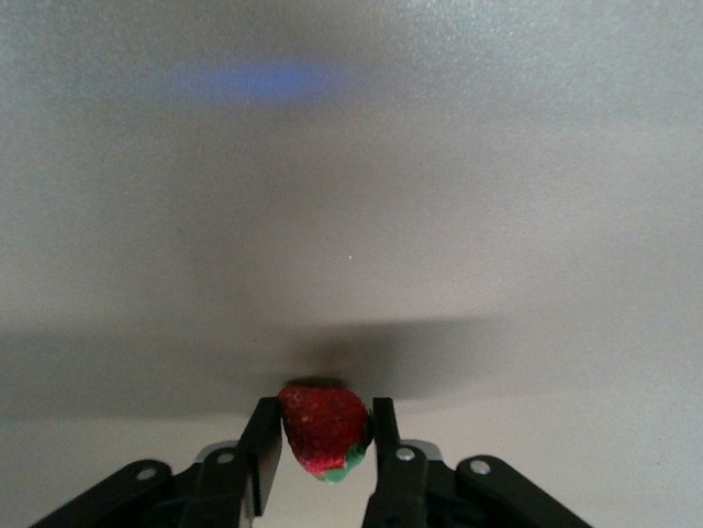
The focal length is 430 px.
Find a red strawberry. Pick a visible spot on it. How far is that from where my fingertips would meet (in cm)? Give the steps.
Where the fingertips would meet: pixel (326, 420), depth ≈ 16.4 cm
Red strawberry: pixel (324, 426), depth ≈ 14.6 cm
Ahead = object depth - fingertip depth = 14.6 - 16.4 = -1.8 cm
Right of the fingertips ≈ 0.1 cm
Down from the fingertips ≈ -0.5 cm
Straight-line distance = √(ahead² + right² + down²) = √((-1.8)² + 0.1² + (-0.5)²) = 1.9 cm
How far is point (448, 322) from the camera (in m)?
0.153
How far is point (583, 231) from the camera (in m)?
0.138
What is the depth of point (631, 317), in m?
0.157
